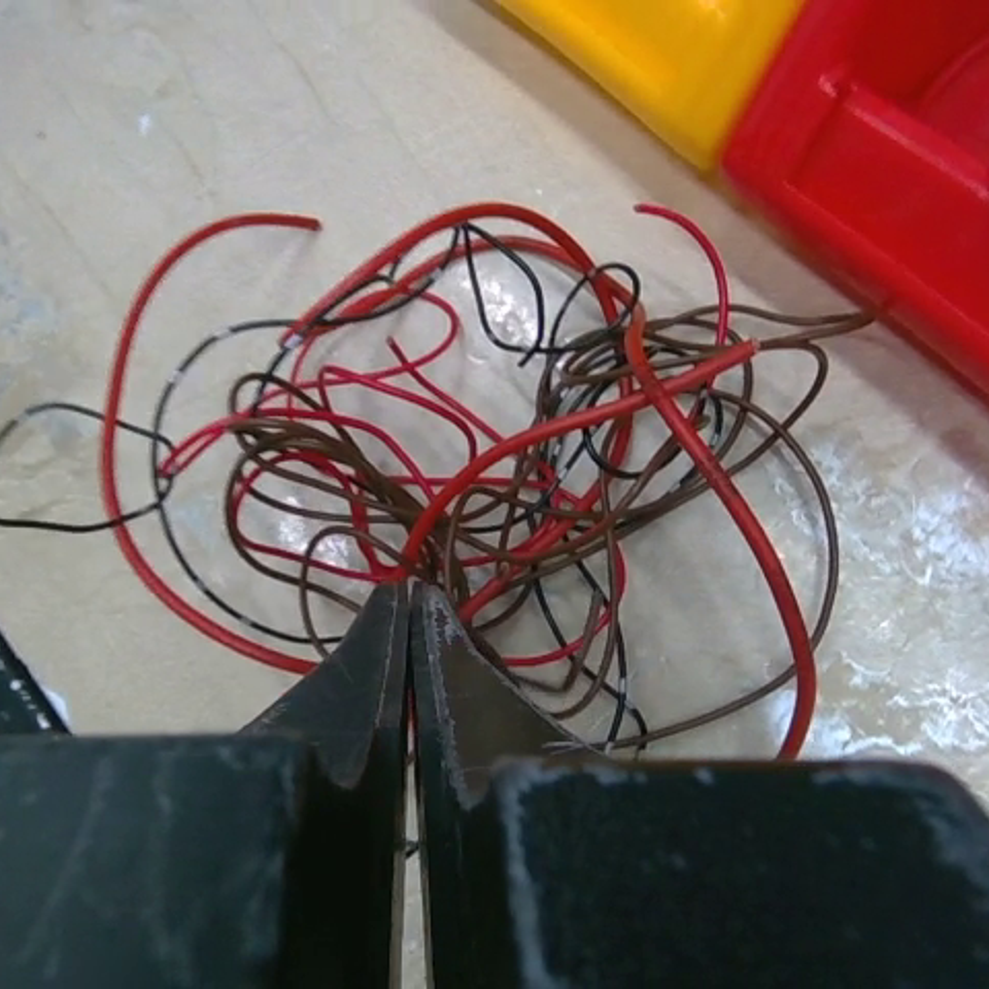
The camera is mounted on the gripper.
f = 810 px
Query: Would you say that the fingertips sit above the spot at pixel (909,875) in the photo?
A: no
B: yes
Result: B
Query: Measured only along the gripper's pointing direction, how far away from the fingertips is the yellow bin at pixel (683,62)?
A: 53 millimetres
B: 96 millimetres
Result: B
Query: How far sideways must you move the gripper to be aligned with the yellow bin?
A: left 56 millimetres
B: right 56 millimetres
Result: B
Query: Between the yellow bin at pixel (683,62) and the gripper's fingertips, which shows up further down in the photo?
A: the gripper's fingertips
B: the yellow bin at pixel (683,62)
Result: A
